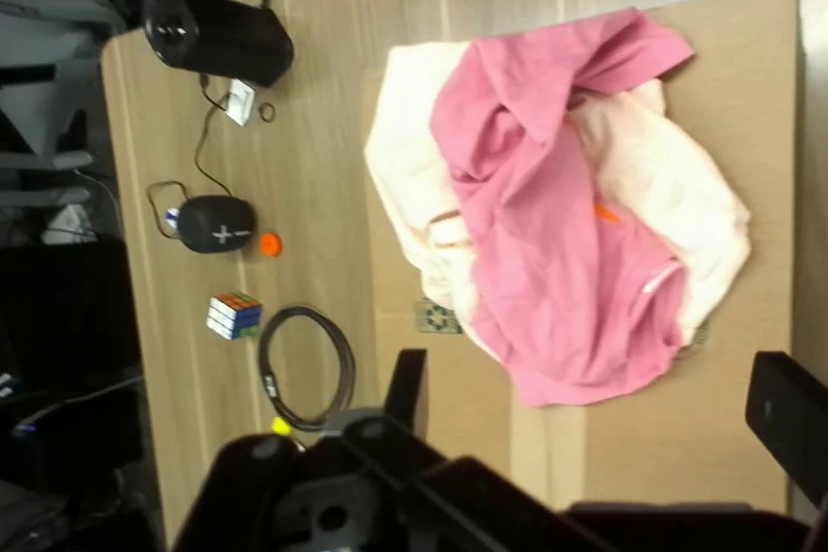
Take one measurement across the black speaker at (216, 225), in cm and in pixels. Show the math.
Real size ≈ 9.4 cm
Edges: (216, 195), (216, 253)
Apparent size = 253 - 195 = 58 px
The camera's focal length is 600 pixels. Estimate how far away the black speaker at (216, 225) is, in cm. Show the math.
Depth = focal length * real size / apparent size = 600 * 9.4 / 58 = 97.2 cm
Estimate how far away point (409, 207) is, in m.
0.465
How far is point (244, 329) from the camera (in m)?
1.033
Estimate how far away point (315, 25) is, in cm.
90.1
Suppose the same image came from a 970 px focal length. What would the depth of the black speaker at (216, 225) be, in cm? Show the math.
Depth = focal length * real size / apparent size = 970 * 9.4 / 58 = 157.2 cm
